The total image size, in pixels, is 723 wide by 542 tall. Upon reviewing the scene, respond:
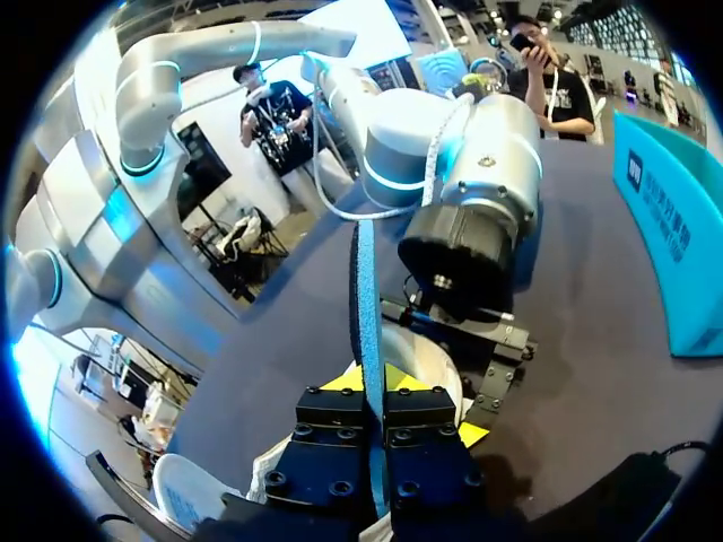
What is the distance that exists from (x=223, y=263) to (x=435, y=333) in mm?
2184

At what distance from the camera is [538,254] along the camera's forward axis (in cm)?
24.4

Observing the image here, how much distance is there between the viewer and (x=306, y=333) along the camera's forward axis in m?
0.307

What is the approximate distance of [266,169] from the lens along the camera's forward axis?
2.646 m

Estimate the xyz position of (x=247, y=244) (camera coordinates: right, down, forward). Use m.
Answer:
(-1.115, -0.286, 1.819)

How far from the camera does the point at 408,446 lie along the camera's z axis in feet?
0.202

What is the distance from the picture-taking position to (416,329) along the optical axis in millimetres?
186

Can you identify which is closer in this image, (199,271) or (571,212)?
(571,212)

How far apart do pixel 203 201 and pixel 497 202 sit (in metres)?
2.914

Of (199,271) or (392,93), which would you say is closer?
(392,93)

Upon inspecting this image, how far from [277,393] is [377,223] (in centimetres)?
32.6

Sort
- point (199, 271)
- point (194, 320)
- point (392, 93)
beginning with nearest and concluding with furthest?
point (392, 93)
point (194, 320)
point (199, 271)

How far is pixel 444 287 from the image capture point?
131 mm

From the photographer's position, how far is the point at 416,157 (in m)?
0.229

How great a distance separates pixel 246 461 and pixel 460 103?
1.593ft

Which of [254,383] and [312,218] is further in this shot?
[312,218]

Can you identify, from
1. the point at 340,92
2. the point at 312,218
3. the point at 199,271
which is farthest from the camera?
the point at 312,218

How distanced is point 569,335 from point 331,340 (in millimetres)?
268

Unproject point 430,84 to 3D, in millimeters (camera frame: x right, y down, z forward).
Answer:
(649, -2357, 2131)

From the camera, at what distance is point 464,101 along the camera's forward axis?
0.651 ft

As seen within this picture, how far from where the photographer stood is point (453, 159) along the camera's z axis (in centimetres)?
23.0

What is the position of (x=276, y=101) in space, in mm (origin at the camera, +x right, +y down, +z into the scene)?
(-674, -1175, 1150)

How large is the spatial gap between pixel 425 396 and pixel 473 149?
20.8cm
